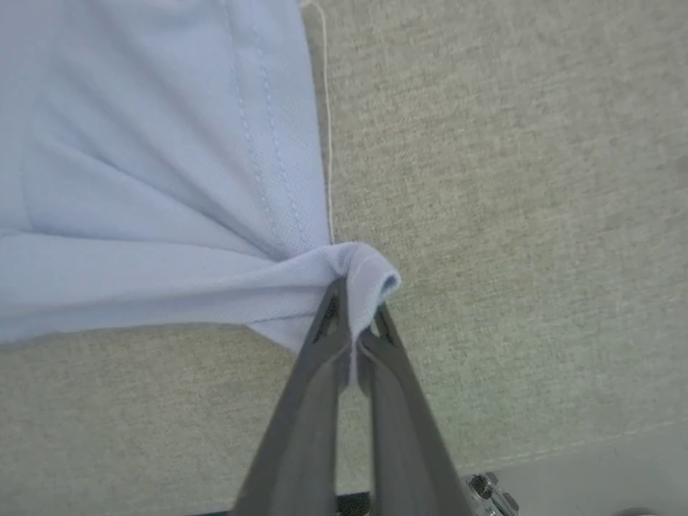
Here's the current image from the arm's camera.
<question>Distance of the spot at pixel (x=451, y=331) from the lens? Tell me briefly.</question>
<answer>Maybe 11.2 cm.</answer>
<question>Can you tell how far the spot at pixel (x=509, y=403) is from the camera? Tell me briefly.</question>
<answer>Close to 11.4 cm.</answer>
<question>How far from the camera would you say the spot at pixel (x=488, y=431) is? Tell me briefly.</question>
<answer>I'd say 11.4 cm.</answer>
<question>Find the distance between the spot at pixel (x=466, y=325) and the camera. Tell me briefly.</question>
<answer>It's about 11.2 cm away.</answer>
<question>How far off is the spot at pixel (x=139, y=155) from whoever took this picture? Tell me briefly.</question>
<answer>11.6 cm.</answer>
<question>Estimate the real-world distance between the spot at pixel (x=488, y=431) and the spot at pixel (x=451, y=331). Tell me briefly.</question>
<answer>It comes to 3.6 cm.</answer>
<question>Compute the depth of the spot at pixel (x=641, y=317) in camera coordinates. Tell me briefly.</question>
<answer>Looks like 10.9 cm.</answer>
